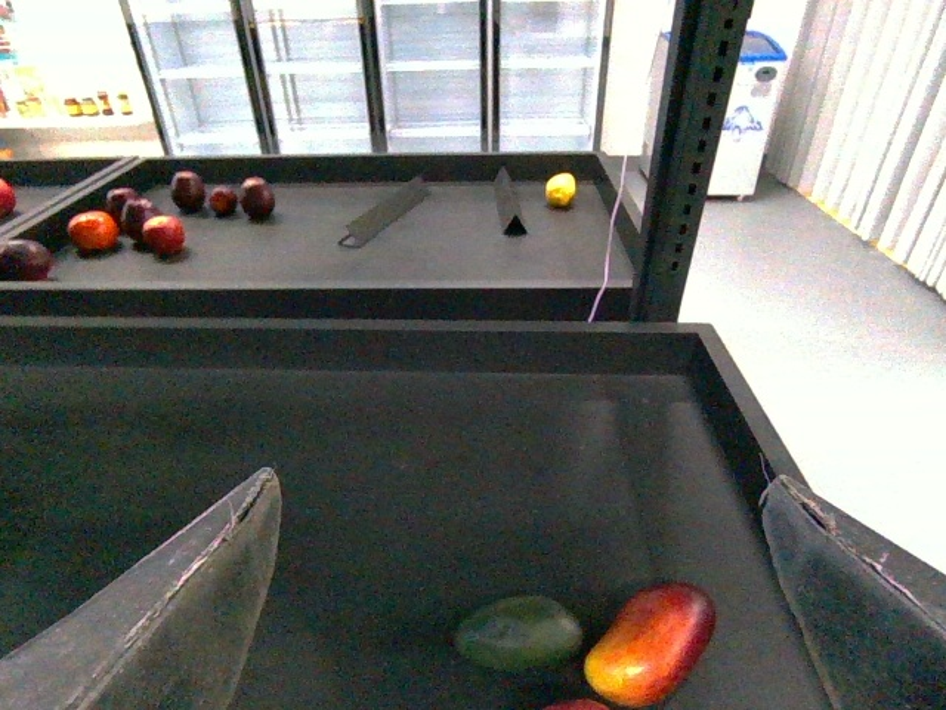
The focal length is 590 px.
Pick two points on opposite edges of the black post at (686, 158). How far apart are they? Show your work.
Physical size ≈ 6.7 cm
Edge pixels: (655, 153), (713, 163)
Apparent size = √((713 - 655)² + (163 - 153)²) = 59 px
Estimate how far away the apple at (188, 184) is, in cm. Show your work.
Physical size ≈ 9.2 cm
Edge pixels: (188, 170), (188, 212)
Apparent size = 212 - 170 = 42 px
Distance = focal length · physical size / apparent size = 590 · 9.2 / 42 = 129.2 cm
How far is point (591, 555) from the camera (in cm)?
56.3
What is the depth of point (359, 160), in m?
1.494
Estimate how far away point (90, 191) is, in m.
1.286
